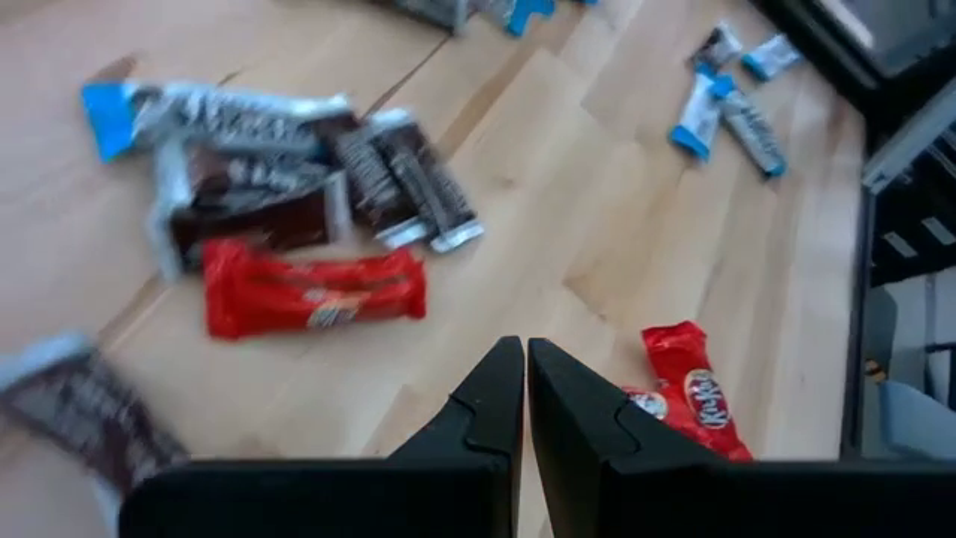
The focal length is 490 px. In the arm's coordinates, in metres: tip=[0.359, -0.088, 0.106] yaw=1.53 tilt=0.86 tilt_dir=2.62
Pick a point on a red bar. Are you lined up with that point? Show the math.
Red bar: pixel (312, 289)
Going straight down, the gripper lands at: (381, 407)
Gap right in the image ≈ -0.036 m
Gap up in the image ≈ 0.041 m
Image right, in the arm's axes = (cos(yaw), sin(yaw)) = (cos(1.53), sin(1.53)) = (0.041, 0.999)
Image up, in the arm's axes = (-sin(yaw), cos(yaw)) = (-0.999, 0.041)
Move = gap right × image right + gap up × image up = -0.036 × (0.041, 0.999) + 0.041 × (-0.999, 0.041) = (-0.042, -0.034) m
Target = tip + move = (0.359, -0.088) + (-0.042, -0.034) = (0.317, -0.122) m
Distance to move = √((-0.042)² + (-0.034)²) = 0.054 m
Lined up (within 0.02 m)? 0.054 ≥ 0.02, so no
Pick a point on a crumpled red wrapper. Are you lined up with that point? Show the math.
Crumpled red wrapper: pixel (690, 378)
Going straight down, the gripper lands at: (381, 407)
Gap right in the image ≈ 0.158 m
Gap up in the image ≈ 0.021 m
Image right, in the arm's axes = (cos(yaw), sin(yaw)) = (cos(1.53), sin(1.53)) = (0.041, 0.999)
Image up, in the arm's axes = (-sin(yaw), cos(yaw)) = (-0.999, 0.041)
Move = gap right × image right + gap up × image up = 0.158 × (0.041, 0.999) + 0.021 × (-0.999, 0.041) = (-0.015, 0.159) m
Target = tip + move = (0.359, -0.088) + (-0.015, 0.159) = (0.344, 0.071) m
Distance to move = √((-0.015)² + 0.159²) = 0.160 m
Lined up (within 0.02 m)? 0.160 ≥ 0.02, so no
